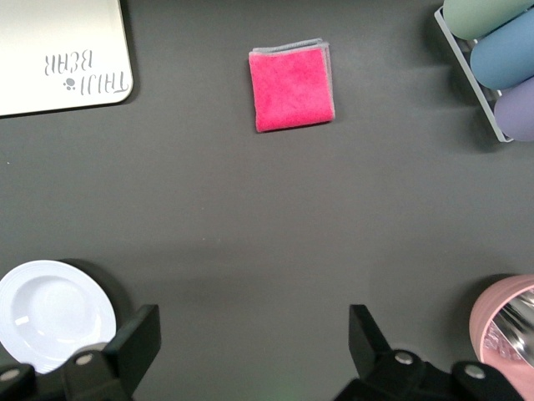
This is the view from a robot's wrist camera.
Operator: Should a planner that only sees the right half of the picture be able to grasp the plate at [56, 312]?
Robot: no
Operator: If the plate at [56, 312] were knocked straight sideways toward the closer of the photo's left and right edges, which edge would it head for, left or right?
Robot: left
